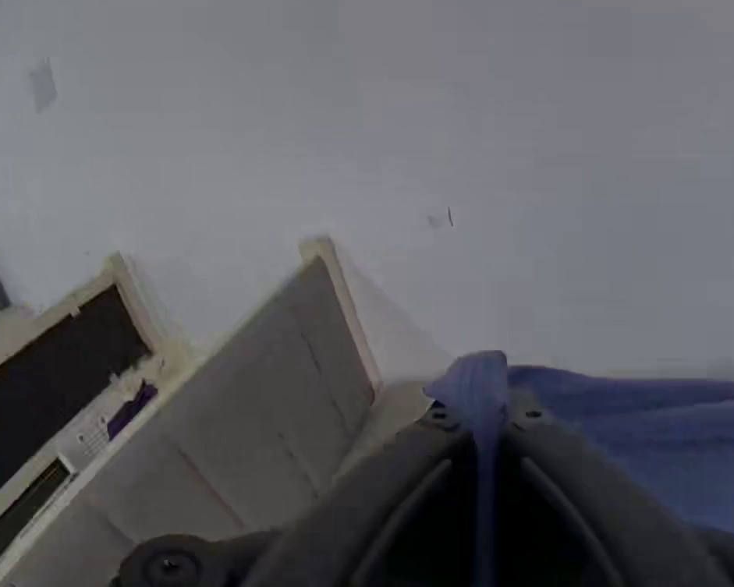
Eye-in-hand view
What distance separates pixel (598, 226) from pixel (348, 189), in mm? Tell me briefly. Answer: A straight line from pixel (598, 226) to pixel (348, 189) would be 490 millimetres long.
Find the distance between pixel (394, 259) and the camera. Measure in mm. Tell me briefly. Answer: The depth of pixel (394, 259) is 921 millimetres.
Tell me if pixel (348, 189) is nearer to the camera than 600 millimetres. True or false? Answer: false
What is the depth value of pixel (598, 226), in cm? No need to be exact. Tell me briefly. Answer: Pixel (598, 226) lies at roughly 69 centimetres from the camera.
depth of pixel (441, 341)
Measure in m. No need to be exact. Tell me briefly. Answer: The z-distance from the camera to pixel (441, 341) is 0.98 metres.
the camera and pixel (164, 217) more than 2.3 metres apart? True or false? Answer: false
